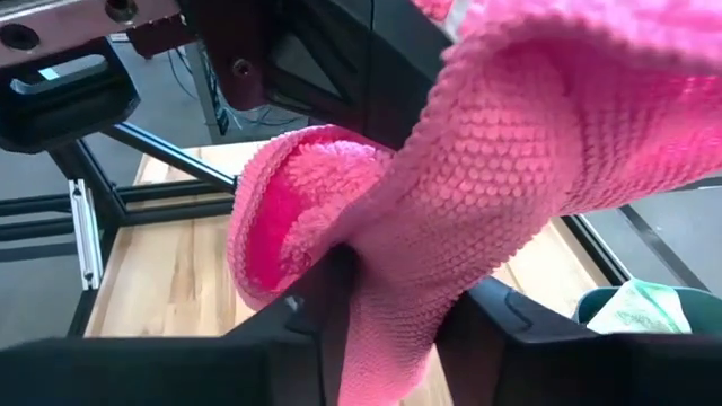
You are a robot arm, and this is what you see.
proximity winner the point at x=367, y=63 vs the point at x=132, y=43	The point at x=367, y=63
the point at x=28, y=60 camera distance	86 mm
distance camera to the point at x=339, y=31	71 mm
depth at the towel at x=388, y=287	85 mm
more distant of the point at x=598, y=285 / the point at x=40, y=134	The point at x=598, y=285
